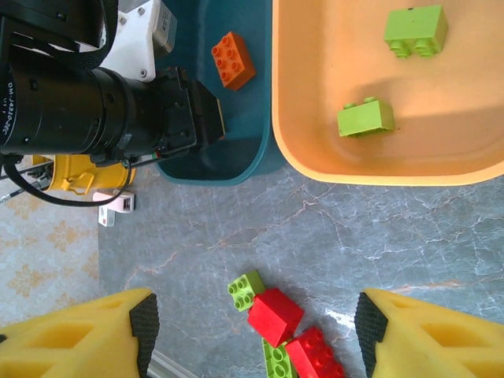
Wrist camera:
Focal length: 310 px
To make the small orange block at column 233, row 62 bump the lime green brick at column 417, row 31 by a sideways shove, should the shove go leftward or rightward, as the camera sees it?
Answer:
rightward
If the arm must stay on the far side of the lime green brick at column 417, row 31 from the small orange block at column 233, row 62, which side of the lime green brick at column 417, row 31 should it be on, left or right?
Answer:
right
